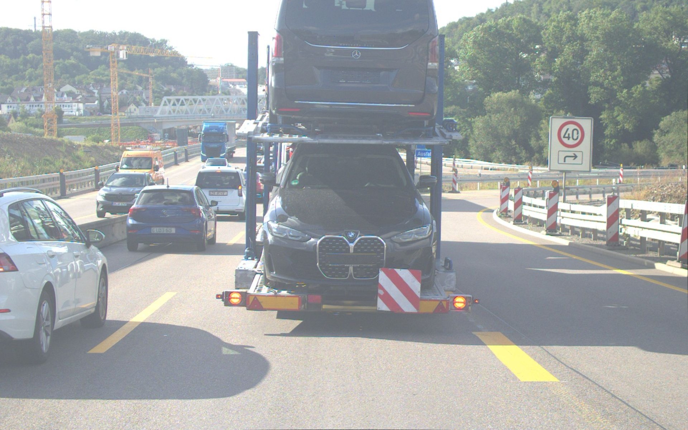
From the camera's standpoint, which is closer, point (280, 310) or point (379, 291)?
point (280, 310)

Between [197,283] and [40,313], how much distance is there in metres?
8.81

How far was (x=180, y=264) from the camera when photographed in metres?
22.6

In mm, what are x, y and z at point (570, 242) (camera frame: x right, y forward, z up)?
(5774, 30968, -790)

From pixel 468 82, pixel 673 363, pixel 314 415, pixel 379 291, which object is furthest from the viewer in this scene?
pixel 379 291

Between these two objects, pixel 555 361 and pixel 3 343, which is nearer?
pixel 3 343

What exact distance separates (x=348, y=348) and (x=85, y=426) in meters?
4.35

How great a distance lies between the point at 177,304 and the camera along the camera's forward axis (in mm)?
15752

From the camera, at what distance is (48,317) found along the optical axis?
1008 centimetres

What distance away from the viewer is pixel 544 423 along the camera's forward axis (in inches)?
315

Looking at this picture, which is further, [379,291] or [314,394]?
[379,291]

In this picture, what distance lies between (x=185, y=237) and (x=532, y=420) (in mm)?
18386

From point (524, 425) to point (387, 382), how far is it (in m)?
1.78

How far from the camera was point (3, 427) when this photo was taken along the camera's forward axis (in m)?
7.81

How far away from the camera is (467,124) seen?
44.9ft

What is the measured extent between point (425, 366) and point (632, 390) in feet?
5.92

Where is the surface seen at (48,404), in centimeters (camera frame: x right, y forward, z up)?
(-206, 865, -136)

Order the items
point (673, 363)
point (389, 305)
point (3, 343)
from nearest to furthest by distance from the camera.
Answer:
point (3, 343)
point (673, 363)
point (389, 305)

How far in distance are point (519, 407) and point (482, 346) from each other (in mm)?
3354

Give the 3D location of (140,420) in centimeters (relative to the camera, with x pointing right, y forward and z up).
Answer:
(-134, 816, -138)

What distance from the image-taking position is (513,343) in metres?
12.2

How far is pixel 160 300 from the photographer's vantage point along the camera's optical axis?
1620cm

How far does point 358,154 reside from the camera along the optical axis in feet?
46.6
